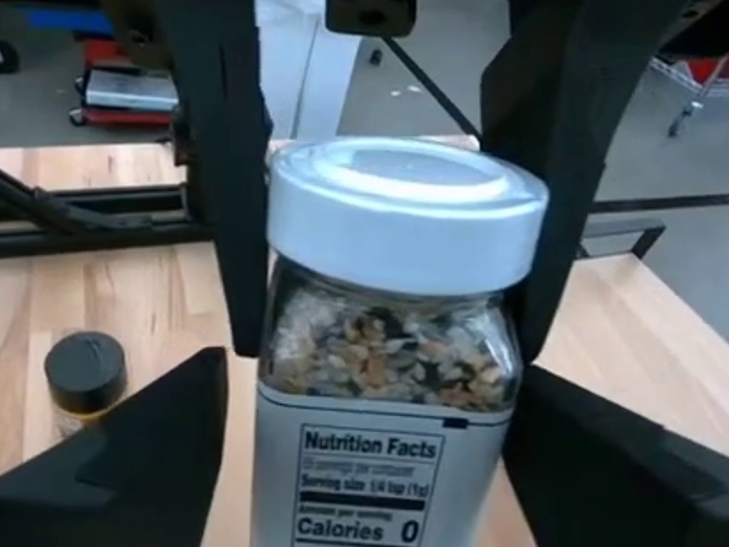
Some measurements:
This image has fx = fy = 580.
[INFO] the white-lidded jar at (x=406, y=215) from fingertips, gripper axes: right 0.3 cm, up 3.7 cm, back 2.0 cm
